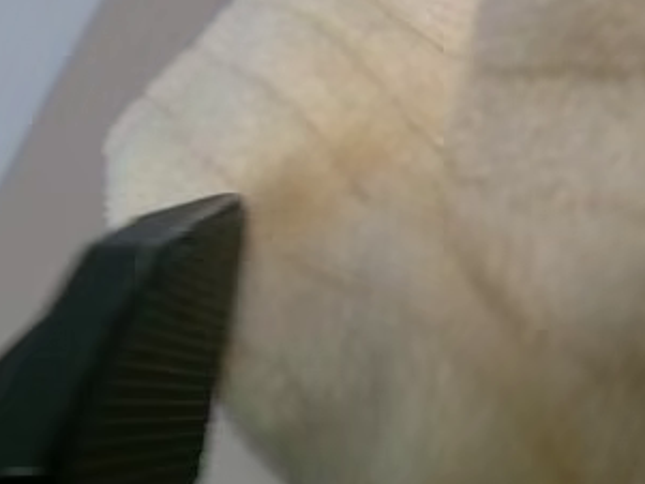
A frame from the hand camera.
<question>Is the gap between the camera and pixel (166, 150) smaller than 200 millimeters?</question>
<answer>yes</answer>
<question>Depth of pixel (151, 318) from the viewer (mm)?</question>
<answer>It's about 77 millimeters away.</answer>
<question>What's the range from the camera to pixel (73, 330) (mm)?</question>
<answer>Somewhere near 74 millimeters.</answer>
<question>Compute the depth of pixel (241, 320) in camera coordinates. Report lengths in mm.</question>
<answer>The depth is 97 millimeters.</answer>
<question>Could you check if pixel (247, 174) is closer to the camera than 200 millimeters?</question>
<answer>yes</answer>
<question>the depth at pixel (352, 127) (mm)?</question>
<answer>Pixel (352, 127) sits about 101 millimeters away.</answer>
